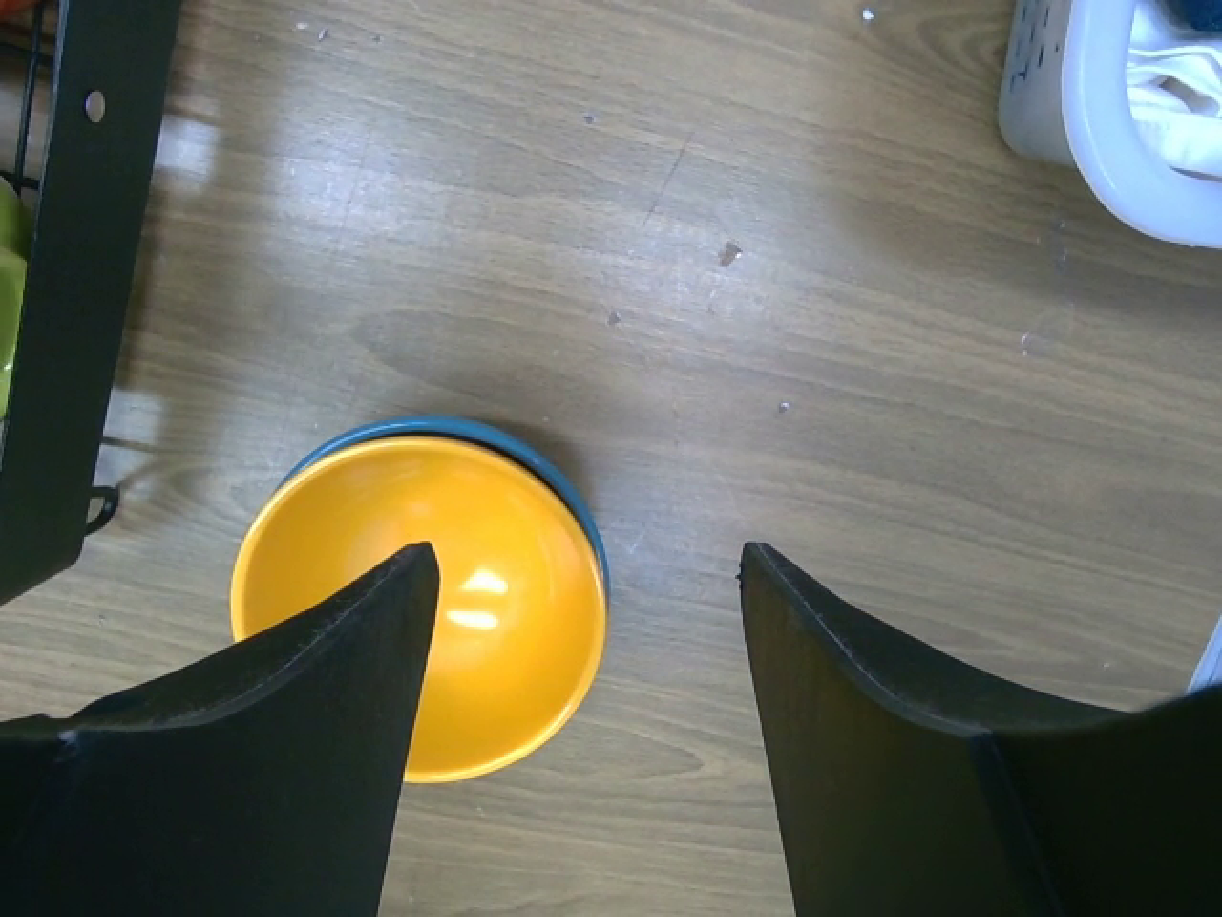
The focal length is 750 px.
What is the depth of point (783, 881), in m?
0.330
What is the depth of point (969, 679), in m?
0.080
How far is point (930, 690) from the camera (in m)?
0.076
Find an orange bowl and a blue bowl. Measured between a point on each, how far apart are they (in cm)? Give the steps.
Orange bowl: at (516, 650), depth ~ 26.0 cm
Blue bowl: at (455, 428), depth ~ 23.1 cm
Offset in the image plane ~ 7.7 cm
Depth offset = 26.0 - 23.1 = 2.9 cm
Total distance = sqrt(offset in the image plane**2 + depth offset**2) = sqrt(7.7**2 + 2.9**2) = 8.2 cm
